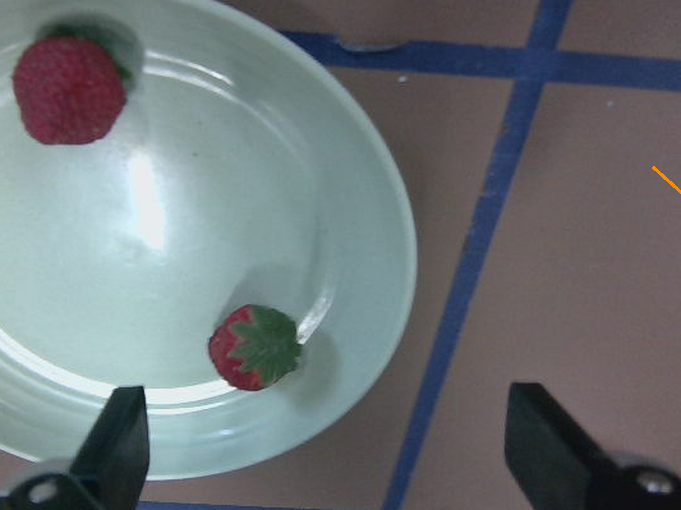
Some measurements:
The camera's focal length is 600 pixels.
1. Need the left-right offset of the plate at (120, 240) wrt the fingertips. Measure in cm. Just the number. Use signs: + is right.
-7.1
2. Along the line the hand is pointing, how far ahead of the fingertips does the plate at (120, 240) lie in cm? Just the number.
6.1
